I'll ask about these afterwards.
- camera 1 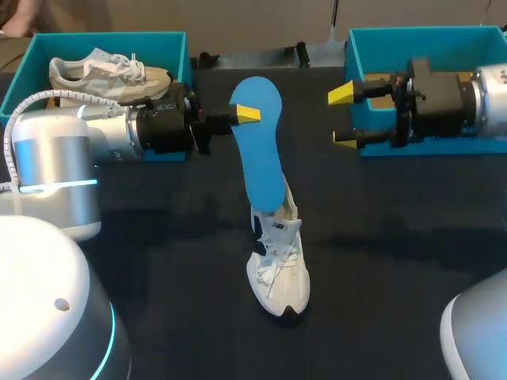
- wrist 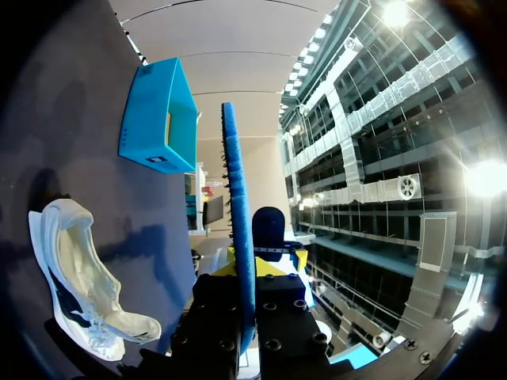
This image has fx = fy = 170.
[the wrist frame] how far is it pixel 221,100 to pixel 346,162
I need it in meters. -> about 4.17 metres
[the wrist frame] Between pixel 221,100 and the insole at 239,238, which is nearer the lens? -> the insole at 239,238
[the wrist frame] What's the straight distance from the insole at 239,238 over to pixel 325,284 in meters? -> about 7.66 metres
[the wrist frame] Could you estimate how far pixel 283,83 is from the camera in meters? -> about 1.99 metres
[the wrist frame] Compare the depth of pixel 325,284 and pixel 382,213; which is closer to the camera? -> pixel 382,213
